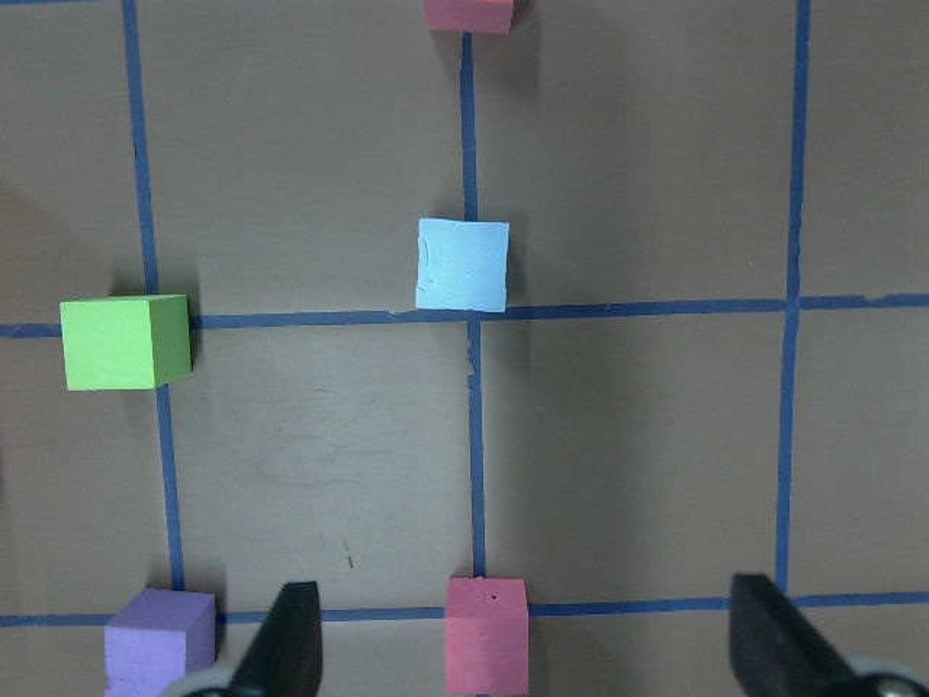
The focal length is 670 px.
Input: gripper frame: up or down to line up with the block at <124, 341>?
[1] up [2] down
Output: [1] up
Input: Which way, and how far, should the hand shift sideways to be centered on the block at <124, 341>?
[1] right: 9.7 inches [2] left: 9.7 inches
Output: [2] left: 9.7 inches
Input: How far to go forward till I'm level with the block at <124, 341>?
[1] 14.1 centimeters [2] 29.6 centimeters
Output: [2] 29.6 centimeters
